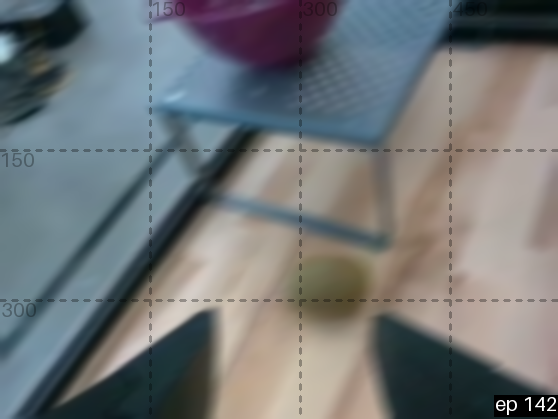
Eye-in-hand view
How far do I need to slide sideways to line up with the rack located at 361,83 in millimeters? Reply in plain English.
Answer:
For the rack located at 361,83: 70 millimetres to the right.
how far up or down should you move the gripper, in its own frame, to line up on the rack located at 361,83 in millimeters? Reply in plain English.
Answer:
You need 61 millimetres up.
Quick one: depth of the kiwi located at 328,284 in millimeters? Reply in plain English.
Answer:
I'd say 353 millimetres.
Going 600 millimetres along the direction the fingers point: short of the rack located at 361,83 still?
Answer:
No
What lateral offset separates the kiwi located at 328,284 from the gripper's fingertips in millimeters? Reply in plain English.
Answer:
47 millimetres to the right.
